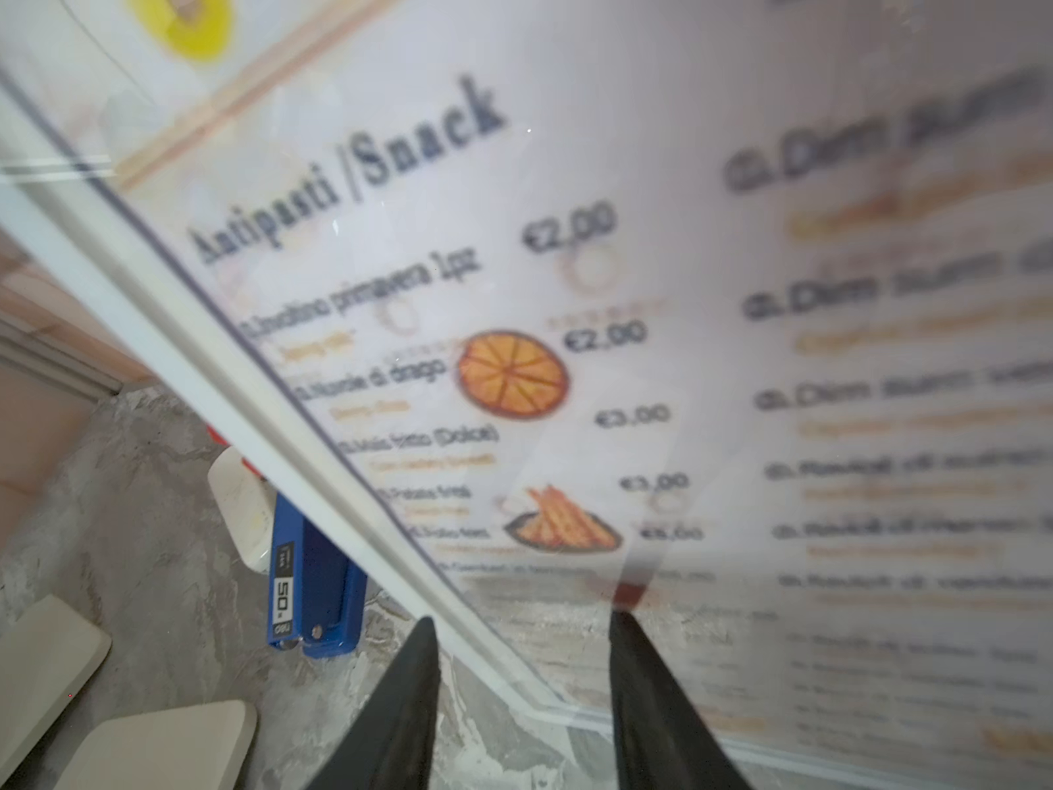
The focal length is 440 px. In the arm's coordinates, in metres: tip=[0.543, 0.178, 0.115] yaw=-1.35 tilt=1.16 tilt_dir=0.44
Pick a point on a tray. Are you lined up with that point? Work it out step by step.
Tray: at (126, 274)
Spot straight below the gripper: (568, 655)
Offset right in the image ~ -0.023 m
Offset up in the image ~ 0.035 m
Image right, in the arm's axes = (cos(yaw), sin(yaw)) = (cos(-1.35), sin(-1.35)) = (0.219, -0.976)
Image up, in the arm's axes = (-sin(yaw), cos(yaw)) = (0.976, 0.219)
Move = offset right * image right + offset up * image up = -0.023 * (0.219, -0.976) + 0.035 * (0.976, 0.219) = (0.029, 0.030) m
New position = tip + move = (0.543, 0.178) + (0.029, 0.030) = (0.572, 0.208) m
Length of the move = sqrt(0.029**2 + 0.030**2) = 0.042 m
Lined up (within 0.02 m)? 0.042 >= 0.02, so no
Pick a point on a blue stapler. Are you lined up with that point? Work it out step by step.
Blue stapler: at (312, 581)
Spot straight below the gripper: (568, 655)
Offset right in the image ~ -0.155 m
Offset up in the image ~ 0.045 m
Image right, in the arm's axes = (cos(yaw), sin(yaw)) = (cos(-1.35), sin(-1.35)) = (0.219, -0.976)
Image up, in the arm's axes = (-sin(yaw), cos(yaw)) = (0.976, 0.219)
Move = offset right * image right + offset up * image up = -0.155 * (0.219, -0.976) + 0.045 * (0.976, 0.219) = (0.010, 0.161) m
New position = tip + move = (0.543, 0.178) + (0.010, 0.161) = (0.553, 0.339) m
Length of the move = sqrt(0.010**2 + 0.161**2) = 0.161 m
Lined up (within 0.02 m)? 0.161 >= 0.02, so no
